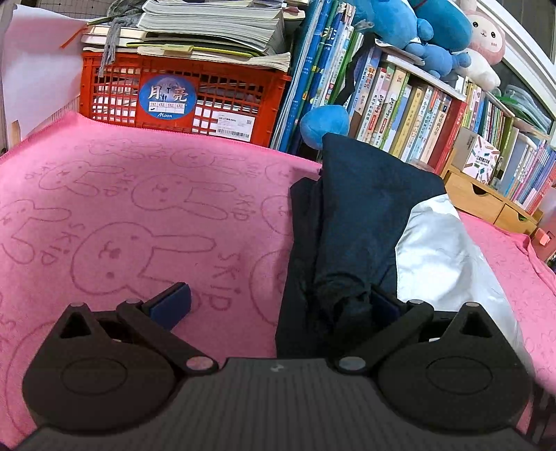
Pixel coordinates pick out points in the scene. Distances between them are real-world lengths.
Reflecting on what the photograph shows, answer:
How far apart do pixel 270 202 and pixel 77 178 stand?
0.704 feet

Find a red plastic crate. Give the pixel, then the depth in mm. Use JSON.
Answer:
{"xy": [181, 101], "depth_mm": 360}

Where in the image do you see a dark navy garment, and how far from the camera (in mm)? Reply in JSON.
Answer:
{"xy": [351, 222], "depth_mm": 171}

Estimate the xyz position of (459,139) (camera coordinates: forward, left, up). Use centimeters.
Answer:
(44.6, -40.1, 19.1)

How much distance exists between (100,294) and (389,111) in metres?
0.51

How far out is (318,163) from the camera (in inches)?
16.44

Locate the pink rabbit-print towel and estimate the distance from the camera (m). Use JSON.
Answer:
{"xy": [139, 215], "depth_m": 0.198}

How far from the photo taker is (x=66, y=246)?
14.4 cm

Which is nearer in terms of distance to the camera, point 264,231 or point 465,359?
point 465,359

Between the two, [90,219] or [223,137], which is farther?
[223,137]

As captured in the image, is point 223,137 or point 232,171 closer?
point 232,171

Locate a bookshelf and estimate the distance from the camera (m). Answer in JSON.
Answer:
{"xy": [417, 118], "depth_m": 0.434}

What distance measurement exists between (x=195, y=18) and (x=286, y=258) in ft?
1.06

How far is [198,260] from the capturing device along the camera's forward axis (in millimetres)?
177

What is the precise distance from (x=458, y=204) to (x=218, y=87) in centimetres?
53.7

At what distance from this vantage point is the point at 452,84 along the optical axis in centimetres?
40.5

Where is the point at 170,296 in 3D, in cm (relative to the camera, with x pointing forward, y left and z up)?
(11.5, 5.1, -3.4)

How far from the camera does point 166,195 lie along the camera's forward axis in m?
0.23

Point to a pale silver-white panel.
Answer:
(441, 257)

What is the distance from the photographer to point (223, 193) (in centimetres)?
26.4

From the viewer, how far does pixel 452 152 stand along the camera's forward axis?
1.415ft

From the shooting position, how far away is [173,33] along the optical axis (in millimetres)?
258
